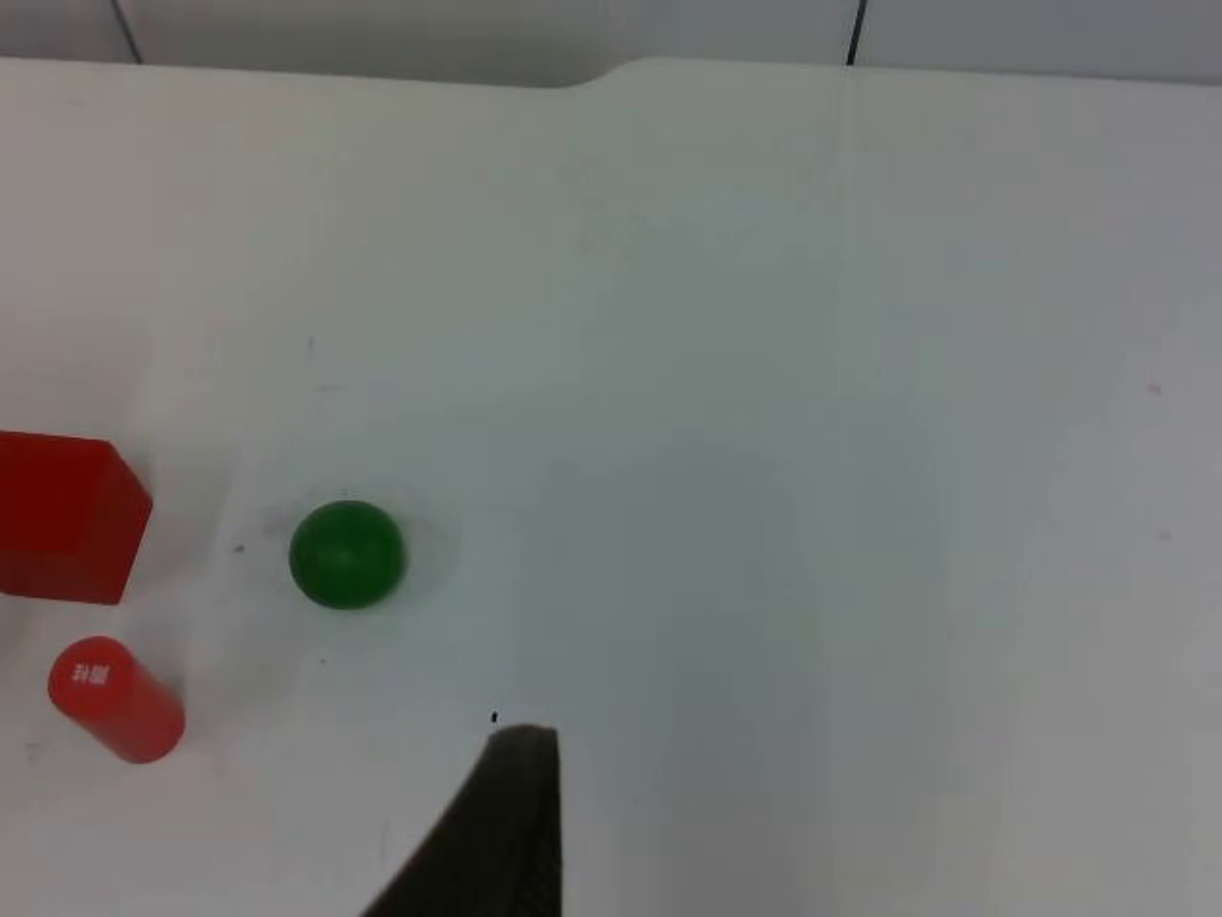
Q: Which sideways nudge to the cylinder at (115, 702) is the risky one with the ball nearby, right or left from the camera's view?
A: right
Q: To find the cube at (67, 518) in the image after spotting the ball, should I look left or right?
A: left
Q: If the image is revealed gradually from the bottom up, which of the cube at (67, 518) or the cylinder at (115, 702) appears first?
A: the cylinder
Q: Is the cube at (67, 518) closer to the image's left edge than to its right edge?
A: yes
